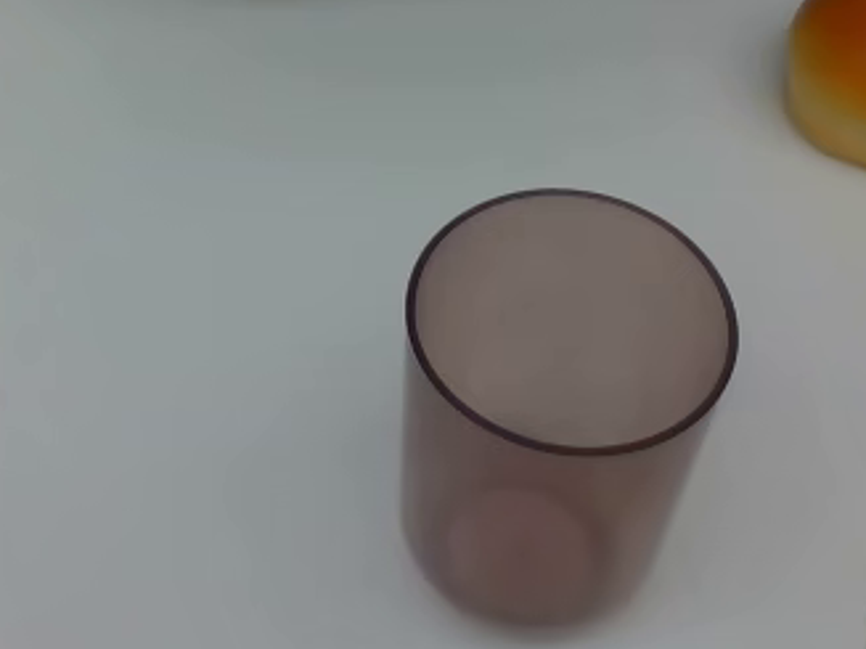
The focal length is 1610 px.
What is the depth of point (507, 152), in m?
0.491
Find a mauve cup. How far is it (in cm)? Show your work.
Pixel: (570, 319)
Edge pixels: (563, 622), (575, 190)
Apparent span = sqrt((575 - 563)^2 + (622 - 190)^2) = 432 px
True span: about 10.2 cm
Distance from the camera = focal length * true span / apparent span = 1610 * 10.2 / 432 = 38.0 cm
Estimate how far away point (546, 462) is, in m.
0.321
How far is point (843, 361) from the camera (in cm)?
44.1
